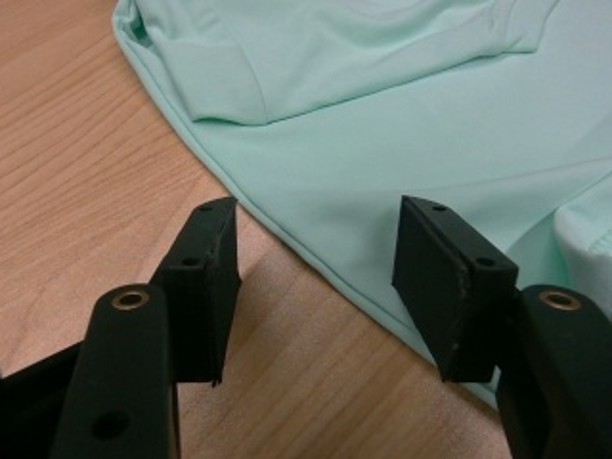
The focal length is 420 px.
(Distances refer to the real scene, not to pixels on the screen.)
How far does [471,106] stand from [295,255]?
0.070 metres

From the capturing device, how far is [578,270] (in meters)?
0.096

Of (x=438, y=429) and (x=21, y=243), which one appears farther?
(x=21, y=243)

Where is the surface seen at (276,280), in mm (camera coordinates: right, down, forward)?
(-8, 13, 110)

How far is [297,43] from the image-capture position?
5.39 inches

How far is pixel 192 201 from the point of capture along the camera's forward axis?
0.399 ft

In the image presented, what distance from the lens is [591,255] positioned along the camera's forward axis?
0.313 ft

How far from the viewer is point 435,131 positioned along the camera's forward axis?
0.120m

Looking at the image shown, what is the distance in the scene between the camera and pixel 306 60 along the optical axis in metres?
0.133

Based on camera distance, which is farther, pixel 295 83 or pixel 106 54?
pixel 106 54

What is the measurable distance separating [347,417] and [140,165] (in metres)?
0.095

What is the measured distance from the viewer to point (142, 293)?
0.069m

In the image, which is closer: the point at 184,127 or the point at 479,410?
the point at 479,410

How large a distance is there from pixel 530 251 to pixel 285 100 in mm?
77

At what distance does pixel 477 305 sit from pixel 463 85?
8.4 centimetres

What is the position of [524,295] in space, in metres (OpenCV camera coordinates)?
(0.037, 0.011, 0.071)

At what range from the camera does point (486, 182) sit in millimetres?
109

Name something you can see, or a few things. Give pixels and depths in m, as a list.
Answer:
- garment (414, 144): 0.117 m
